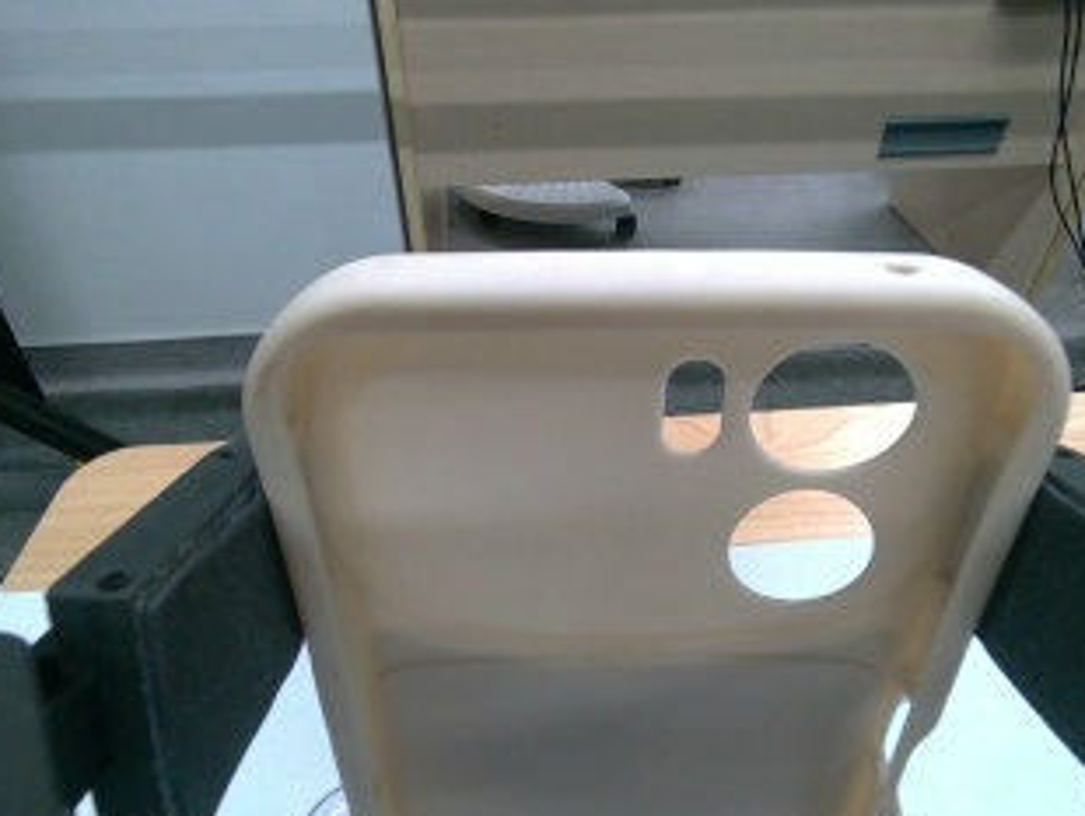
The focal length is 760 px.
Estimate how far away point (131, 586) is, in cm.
6.3
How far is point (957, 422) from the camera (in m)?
0.079
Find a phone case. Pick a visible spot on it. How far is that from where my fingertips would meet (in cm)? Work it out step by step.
Where the fingertips would meet: at (619, 469), depth ~ 11.4 cm
Phone case: at (575, 691), depth ~ 9.5 cm
Forward = object depth - fingertip depth = 9.5 - 11.4 = -1.9 cm
Right of the fingertips ~ -0.7 cm
Down from the fingertips ~ 2.7 cm
Distance = sqrt(forward**2 + right**2 + down**2) = sqrt((-1.9)**2 + (-0.7)**2 + 2.7**2) = 3.4 cm
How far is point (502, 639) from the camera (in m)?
0.091
